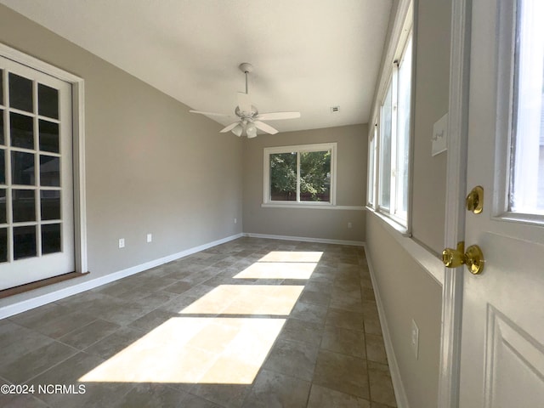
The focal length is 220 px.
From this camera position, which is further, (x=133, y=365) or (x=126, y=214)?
(x=126, y=214)

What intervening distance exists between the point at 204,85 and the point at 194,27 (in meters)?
1.07

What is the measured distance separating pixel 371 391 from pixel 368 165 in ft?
12.4

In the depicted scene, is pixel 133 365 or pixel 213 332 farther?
pixel 213 332

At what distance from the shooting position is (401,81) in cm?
168

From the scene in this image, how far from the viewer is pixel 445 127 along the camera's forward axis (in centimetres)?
71

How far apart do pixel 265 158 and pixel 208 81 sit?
2.58 m

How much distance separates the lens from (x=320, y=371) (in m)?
1.36

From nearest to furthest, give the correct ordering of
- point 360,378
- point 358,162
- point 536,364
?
point 536,364 → point 360,378 → point 358,162

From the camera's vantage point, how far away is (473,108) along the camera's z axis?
1.79 feet

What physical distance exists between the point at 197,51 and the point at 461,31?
2.50m

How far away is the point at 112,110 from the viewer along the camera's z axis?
2695mm

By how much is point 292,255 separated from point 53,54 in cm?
393

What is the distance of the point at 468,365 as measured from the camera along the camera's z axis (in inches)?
21.3

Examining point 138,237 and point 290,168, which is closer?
point 138,237

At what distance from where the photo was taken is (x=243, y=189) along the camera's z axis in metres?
5.61

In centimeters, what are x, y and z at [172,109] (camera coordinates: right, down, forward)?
(-159, -152, 352)

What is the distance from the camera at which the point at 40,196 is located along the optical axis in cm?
218

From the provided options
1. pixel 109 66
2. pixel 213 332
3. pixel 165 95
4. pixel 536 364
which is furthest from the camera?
pixel 165 95

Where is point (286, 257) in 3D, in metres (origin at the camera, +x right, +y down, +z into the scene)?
(0.26, 0.94, 3.79)

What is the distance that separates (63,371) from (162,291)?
1108mm

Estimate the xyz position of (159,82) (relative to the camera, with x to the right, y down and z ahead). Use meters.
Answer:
(-1.58, -1.70, 3.07)

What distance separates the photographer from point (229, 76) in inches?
111
